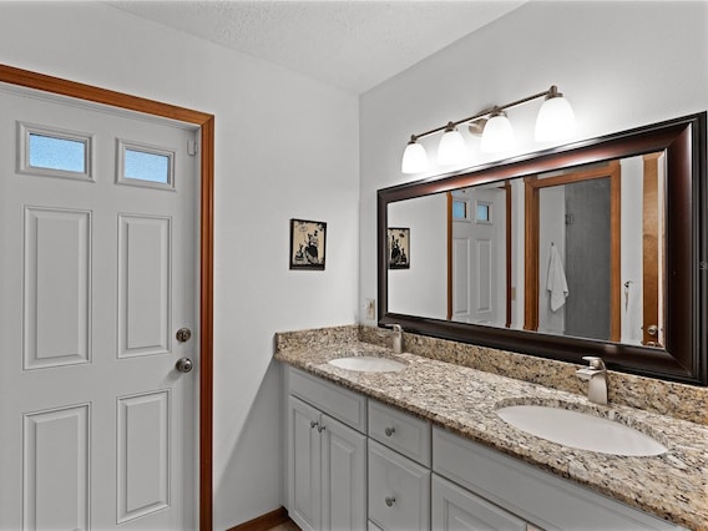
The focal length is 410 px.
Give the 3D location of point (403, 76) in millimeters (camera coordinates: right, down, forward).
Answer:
(270, -1040, 2274)

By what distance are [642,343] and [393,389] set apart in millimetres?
851

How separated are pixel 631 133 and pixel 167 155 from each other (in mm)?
1884

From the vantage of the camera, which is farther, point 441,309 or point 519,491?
point 441,309

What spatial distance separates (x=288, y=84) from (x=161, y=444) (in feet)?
6.37

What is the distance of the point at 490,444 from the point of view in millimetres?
1135

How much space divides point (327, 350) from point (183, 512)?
1021 millimetres

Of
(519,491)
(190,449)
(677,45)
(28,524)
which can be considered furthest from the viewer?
(190,449)

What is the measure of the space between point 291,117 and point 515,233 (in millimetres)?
1339

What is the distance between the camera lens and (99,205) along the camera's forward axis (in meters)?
1.73

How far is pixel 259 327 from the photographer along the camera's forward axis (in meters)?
2.14

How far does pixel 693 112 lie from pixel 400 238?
4.36 feet

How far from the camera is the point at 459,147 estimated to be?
1.92 meters

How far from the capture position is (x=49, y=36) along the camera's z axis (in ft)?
5.22

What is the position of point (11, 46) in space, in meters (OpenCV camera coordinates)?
(-1.28, -0.82, 1.51)

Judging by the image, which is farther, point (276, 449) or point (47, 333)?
point (276, 449)

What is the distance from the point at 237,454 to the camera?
6.78 ft

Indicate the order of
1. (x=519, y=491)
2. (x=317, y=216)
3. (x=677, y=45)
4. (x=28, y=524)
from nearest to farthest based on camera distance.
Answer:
1. (x=519, y=491)
2. (x=677, y=45)
3. (x=28, y=524)
4. (x=317, y=216)

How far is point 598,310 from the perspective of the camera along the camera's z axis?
150 cm

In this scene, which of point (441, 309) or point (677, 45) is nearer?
point (677, 45)

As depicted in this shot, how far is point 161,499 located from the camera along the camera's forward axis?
1891 millimetres

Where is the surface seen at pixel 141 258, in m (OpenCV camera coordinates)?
(-0.96, -0.03, 1.84)

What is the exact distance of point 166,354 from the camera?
6.26ft
